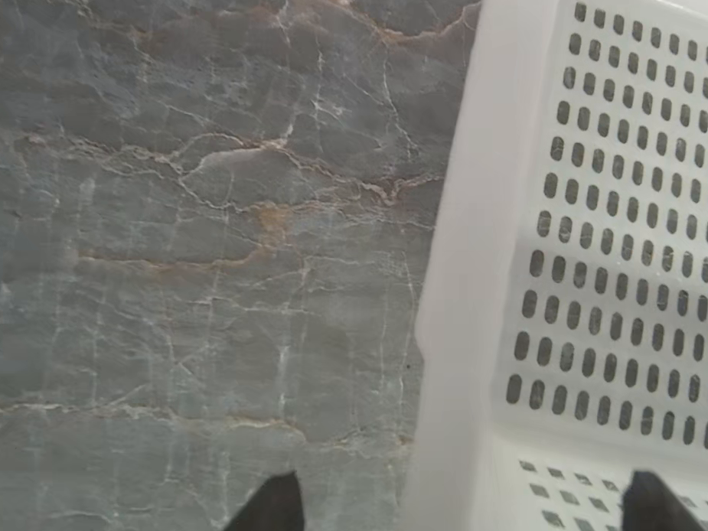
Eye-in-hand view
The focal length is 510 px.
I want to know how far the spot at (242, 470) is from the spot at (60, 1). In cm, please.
roughly 18.1 cm
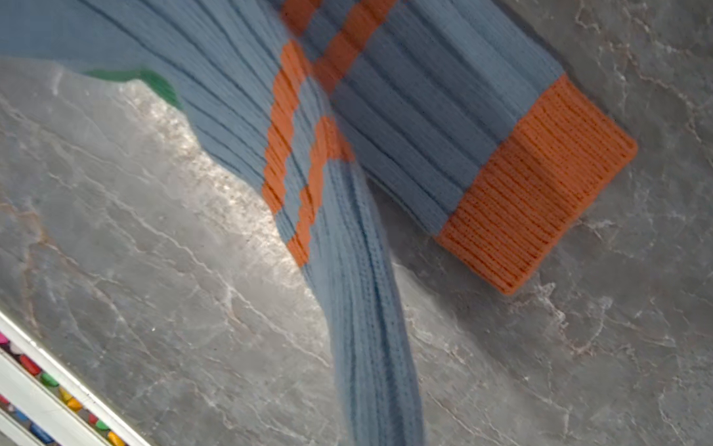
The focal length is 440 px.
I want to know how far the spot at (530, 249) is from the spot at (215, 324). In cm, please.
roughly 14.1 cm
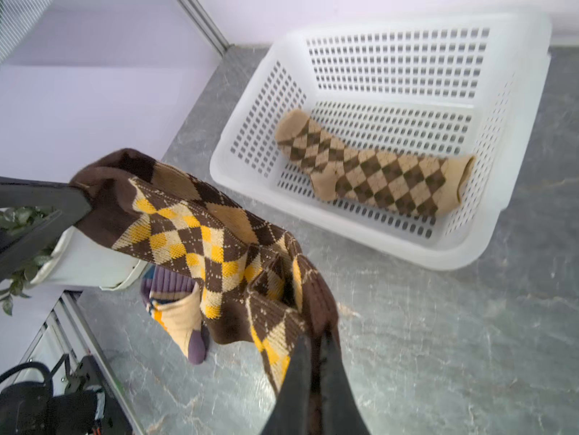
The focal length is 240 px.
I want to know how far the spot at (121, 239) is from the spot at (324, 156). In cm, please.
roughly 27.7 cm
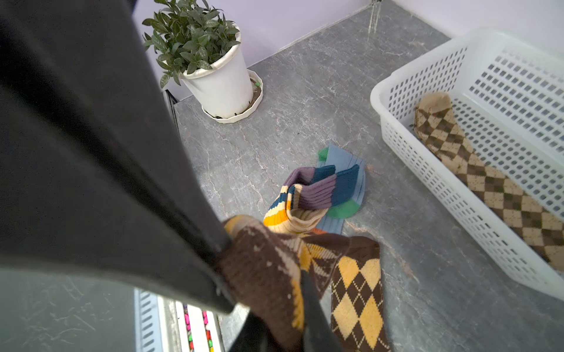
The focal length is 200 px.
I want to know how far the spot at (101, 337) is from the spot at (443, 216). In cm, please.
roughly 59.4 cm
